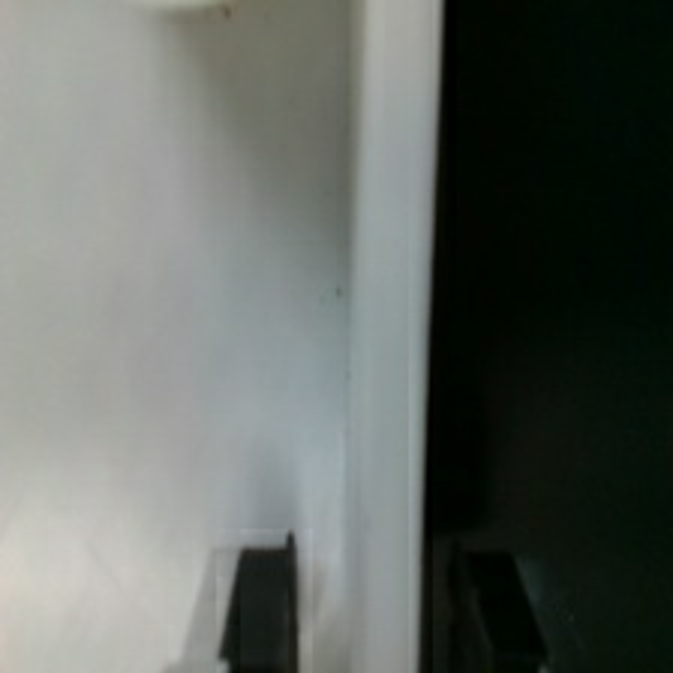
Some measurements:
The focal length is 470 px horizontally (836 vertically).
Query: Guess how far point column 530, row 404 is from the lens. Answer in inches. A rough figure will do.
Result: 3
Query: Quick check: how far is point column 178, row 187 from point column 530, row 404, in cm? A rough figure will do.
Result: 6
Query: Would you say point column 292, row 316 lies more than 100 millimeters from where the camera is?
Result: no
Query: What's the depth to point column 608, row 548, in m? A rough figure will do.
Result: 0.08
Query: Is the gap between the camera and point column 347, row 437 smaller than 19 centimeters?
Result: yes
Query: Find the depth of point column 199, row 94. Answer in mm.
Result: 69
